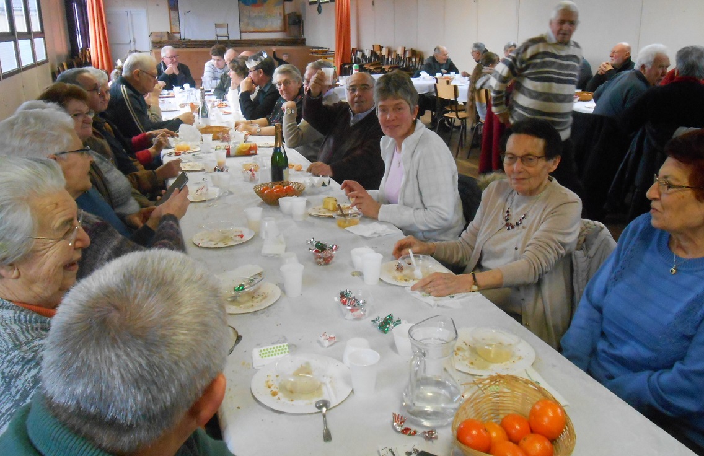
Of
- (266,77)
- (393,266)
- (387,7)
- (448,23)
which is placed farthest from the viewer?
(387,7)

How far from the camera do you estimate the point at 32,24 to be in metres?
7.82

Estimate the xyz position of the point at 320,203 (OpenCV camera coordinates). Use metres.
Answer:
(-0.16, -0.13, 2.63)

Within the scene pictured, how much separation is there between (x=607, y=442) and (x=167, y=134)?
411 cm

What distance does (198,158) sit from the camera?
3.71 m

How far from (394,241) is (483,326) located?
738mm

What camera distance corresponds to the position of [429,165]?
2338 mm

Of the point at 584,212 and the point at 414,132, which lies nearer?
the point at 414,132

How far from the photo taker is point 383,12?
1254 centimetres

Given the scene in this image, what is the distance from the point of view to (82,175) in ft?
6.66

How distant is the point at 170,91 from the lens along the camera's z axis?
806 cm

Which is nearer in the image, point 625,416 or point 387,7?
point 625,416

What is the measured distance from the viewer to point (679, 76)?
3.92 meters

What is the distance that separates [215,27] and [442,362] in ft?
55.3

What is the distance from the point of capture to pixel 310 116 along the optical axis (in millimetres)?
3863

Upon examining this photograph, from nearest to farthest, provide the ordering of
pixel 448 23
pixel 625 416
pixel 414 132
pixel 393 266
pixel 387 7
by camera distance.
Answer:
pixel 625 416
pixel 393 266
pixel 414 132
pixel 448 23
pixel 387 7

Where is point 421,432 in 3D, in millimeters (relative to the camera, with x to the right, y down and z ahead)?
(144, 422, 1044)

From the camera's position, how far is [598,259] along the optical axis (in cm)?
188

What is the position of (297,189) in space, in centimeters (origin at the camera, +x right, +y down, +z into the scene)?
(-29, -21, 270)

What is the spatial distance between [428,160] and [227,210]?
1.03m

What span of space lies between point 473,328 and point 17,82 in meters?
6.66

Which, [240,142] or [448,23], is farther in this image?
[448,23]

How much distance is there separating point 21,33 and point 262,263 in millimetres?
7052
